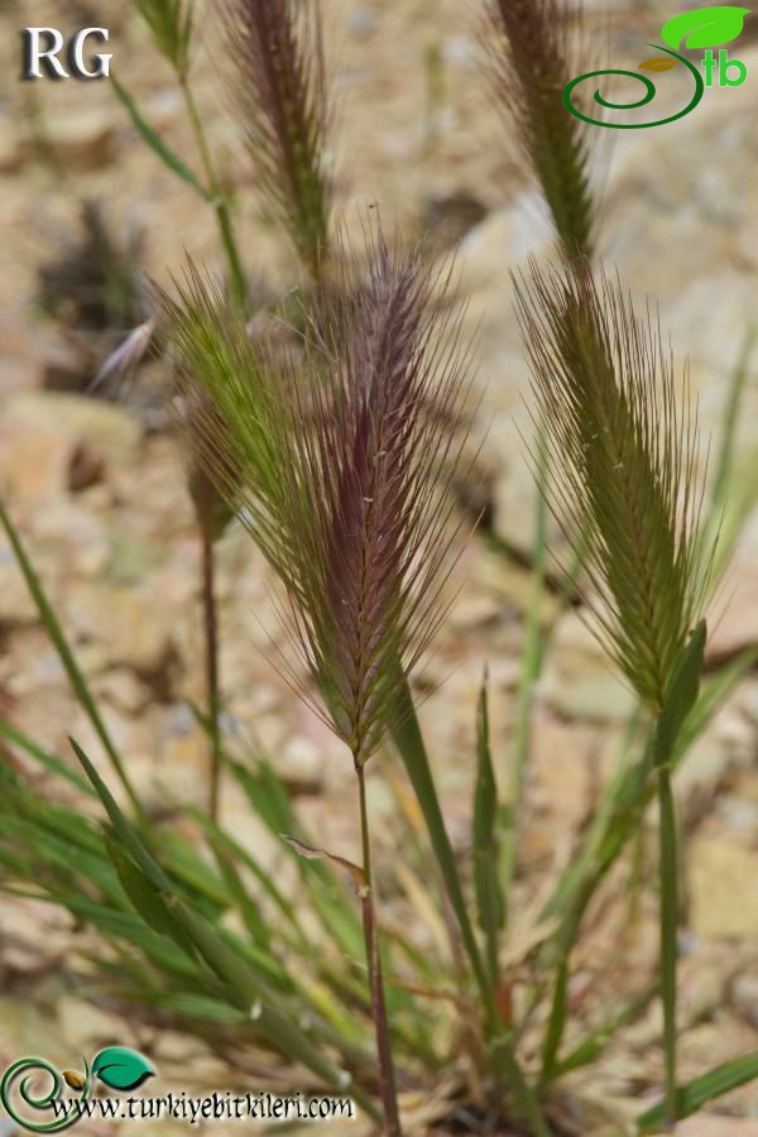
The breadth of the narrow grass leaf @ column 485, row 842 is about 0.3 centimeters.
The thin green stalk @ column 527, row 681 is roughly 0.3 centimeters across.
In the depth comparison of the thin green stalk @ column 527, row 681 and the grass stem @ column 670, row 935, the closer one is the grass stem.
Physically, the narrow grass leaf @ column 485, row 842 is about 4.3 centimeters in length.
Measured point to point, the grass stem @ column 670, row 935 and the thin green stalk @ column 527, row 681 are 10.6 centimeters apart.
